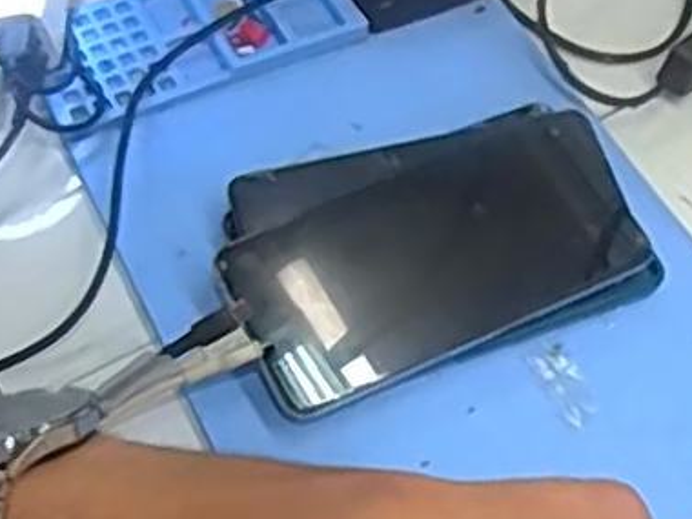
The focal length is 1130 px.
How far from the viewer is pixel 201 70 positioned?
50.2 cm

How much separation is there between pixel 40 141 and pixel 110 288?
9.1 cm

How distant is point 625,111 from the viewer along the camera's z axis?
1.738 feet

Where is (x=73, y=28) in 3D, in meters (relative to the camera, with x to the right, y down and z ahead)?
(-0.124, -0.106, 0.503)

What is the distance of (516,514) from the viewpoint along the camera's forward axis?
0.888 ft

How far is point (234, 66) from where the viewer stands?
0.51m

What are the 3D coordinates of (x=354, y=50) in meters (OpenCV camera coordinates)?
(0.004, -0.097, 0.521)

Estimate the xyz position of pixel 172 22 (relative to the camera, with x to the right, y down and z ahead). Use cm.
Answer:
(-8.2, -11.2, 52.6)

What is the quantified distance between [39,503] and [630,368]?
24.8 centimetres

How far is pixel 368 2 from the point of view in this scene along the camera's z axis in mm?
518

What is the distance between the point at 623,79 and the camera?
537 mm

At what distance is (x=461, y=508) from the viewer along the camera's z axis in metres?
0.27

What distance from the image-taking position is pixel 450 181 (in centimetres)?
46.2

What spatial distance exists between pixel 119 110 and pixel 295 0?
0.10m

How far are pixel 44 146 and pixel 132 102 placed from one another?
0.04m

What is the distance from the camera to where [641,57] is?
542 millimetres
